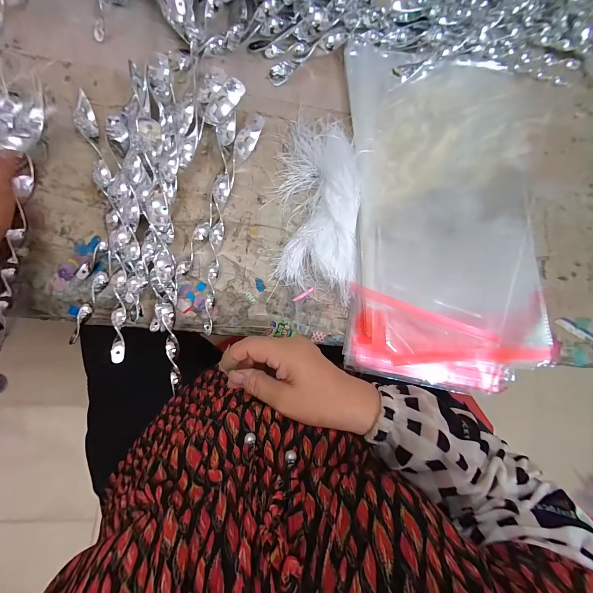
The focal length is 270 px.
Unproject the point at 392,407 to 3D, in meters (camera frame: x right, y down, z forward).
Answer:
(0.086, 0.098, 0.243)

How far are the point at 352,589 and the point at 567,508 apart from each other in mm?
221

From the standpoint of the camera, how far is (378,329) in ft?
1.10

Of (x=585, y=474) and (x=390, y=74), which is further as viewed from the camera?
(x=585, y=474)

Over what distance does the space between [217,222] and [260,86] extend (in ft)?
0.67

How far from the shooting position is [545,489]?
9.60 inches

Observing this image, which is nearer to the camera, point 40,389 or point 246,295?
point 246,295

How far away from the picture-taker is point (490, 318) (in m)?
0.37

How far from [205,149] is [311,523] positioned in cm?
39.6

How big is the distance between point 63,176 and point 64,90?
0.11 meters

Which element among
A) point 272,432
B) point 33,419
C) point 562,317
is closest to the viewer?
point 272,432

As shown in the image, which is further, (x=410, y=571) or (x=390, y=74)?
(x=390, y=74)

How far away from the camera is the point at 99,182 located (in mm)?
310

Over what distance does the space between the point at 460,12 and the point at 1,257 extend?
0.67 meters

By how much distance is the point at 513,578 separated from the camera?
178 millimetres

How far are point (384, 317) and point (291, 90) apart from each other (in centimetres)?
33.4

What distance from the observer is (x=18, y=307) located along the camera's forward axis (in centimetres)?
29.7

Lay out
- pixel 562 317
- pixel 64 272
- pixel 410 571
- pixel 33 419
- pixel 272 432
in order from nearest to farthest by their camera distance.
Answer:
pixel 410 571
pixel 272 432
pixel 64 272
pixel 562 317
pixel 33 419

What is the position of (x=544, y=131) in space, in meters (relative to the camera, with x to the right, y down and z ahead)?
(0.390, -0.260, 0.418)

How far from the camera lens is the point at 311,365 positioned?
8.95 inches

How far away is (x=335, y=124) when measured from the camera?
0.37 m

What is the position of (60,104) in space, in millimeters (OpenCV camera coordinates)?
(-285, -232, 328)

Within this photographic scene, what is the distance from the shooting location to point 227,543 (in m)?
0.17
